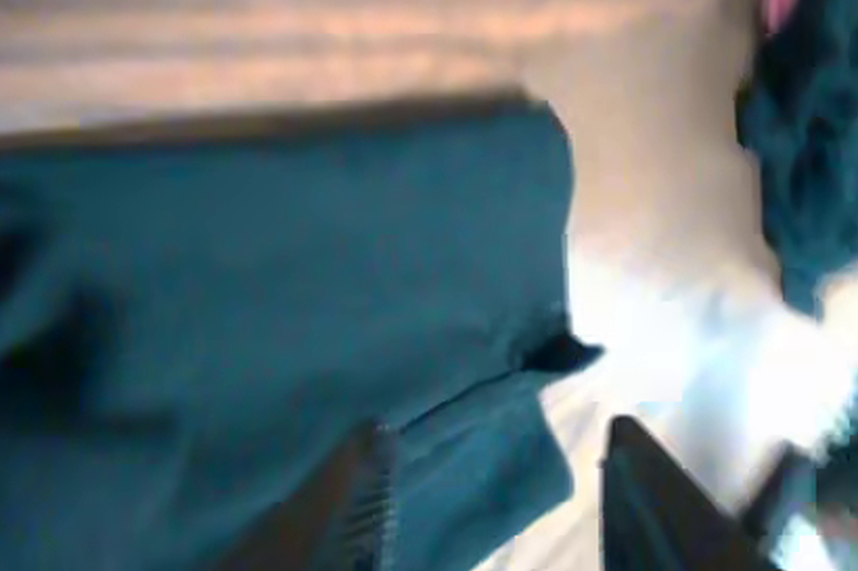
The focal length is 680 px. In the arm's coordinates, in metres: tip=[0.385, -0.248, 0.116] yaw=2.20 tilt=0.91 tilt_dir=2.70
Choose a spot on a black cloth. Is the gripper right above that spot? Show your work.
Black cloth: at (120, 321)
Spot straight below the gripper: (139, 318)
Error right in the picture ≈ -0.004 m
Error up in the picture ≈ -0.001 m
Picture right, in the arm's axes = (cos(yaw), sin(yaw)) = (cos(2.20), sin(2.20)) = (-0.589, 0.808)
Picture up, in the arm's axes = (-sin(yaw), cos(yaw)) = (-0.808, -0.589)
Move = error right × picture right + error up × picture up = -0.004 × (-0.589, 0.808) + (-0.001) × (-0.808, -0.589) = (0.003, -0.003) m
New position = tip + move = (0.385, -0.248) + (0.003, -0.003) = (0.388, -0.251) m
Distance to move = √(0.003² + (-0.003)²) = 0.004 m
Lined up (within 0.02 m)? 0.004 < 0.02, so yes
